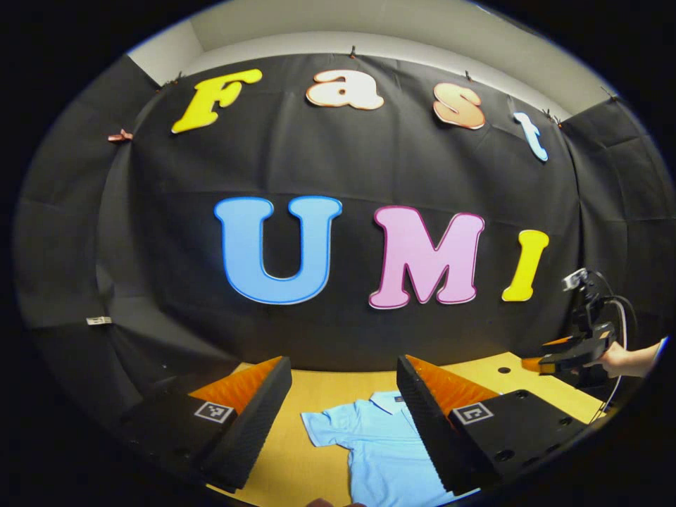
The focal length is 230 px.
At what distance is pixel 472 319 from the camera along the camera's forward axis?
640mm

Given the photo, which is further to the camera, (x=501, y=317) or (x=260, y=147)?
(x=501, y=317)

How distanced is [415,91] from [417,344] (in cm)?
99.3

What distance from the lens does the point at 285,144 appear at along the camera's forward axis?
1.769 feet

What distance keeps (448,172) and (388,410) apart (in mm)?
803

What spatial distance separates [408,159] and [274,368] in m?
0.640

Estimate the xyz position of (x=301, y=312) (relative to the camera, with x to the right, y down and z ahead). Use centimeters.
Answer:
(-10.2, 18.4, 61.0)

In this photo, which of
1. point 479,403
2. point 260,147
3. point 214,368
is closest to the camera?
point 479,403

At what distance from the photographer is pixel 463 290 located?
615 millimetres

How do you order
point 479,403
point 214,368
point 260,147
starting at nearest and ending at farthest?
point 479,403
point 260,147
point 214,368

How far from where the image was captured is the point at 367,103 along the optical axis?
1.862 ft

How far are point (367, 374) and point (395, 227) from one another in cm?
56.9

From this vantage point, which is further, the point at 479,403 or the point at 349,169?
the point at 349,169

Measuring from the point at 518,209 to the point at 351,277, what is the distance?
642 millimetres

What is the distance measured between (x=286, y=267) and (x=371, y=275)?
0.222 m

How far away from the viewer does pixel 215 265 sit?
56.4 cm

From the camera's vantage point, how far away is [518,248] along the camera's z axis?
1.993 feet

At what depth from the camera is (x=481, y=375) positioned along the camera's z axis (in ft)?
1.908

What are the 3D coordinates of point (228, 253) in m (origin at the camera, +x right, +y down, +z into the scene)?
(-0.290, -0.002, 0.555)

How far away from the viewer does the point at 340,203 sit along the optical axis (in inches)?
22.06

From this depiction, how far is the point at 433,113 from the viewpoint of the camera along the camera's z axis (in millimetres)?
572

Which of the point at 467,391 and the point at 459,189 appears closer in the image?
the point at 467,391

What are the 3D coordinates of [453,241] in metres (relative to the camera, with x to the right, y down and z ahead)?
(0.328, -0.042, 0.593)
